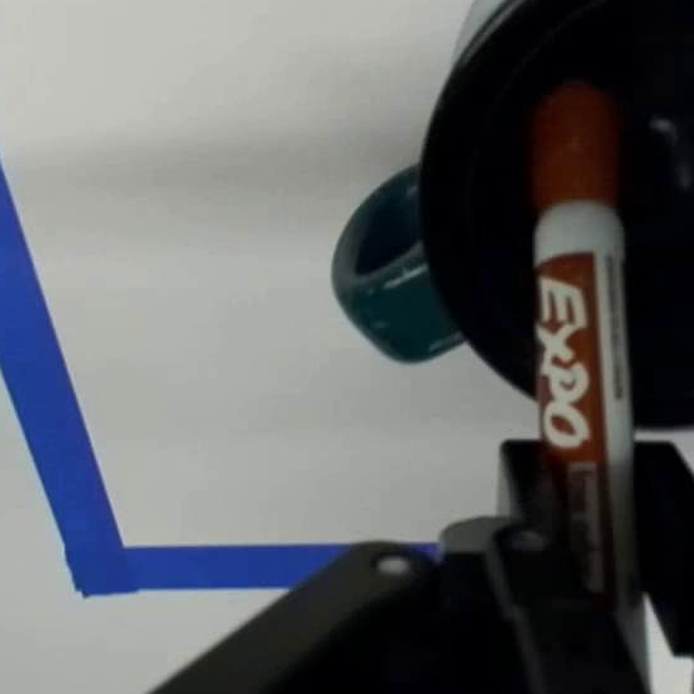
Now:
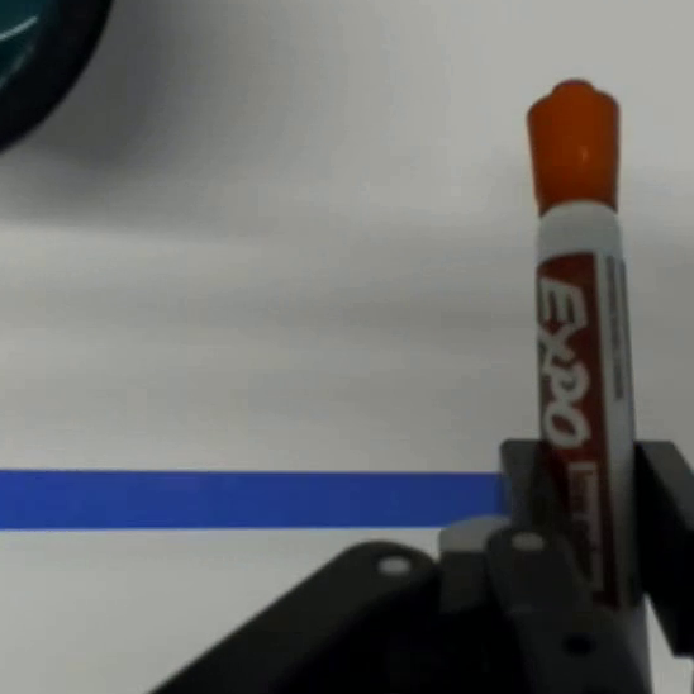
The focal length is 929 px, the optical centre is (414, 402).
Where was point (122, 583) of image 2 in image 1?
hidden
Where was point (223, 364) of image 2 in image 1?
out of view
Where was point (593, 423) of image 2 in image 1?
moved
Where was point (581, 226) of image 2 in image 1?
moved
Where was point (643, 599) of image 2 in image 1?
on the gripper
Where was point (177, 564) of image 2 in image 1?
out of view
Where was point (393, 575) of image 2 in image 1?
on the gripper
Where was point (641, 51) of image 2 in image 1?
out of view
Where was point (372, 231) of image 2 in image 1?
out of view
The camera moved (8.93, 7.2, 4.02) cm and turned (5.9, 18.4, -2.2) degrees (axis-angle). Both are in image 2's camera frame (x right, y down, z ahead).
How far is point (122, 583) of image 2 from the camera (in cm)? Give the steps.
Same point in image 1: hidden, so can't triangulate
Estimated depth ≈ 33.3 cm
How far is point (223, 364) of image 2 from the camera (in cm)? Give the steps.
Same point in image 1: out of view, so can't triangulate
Estimated depth ≈ 30.0 cm
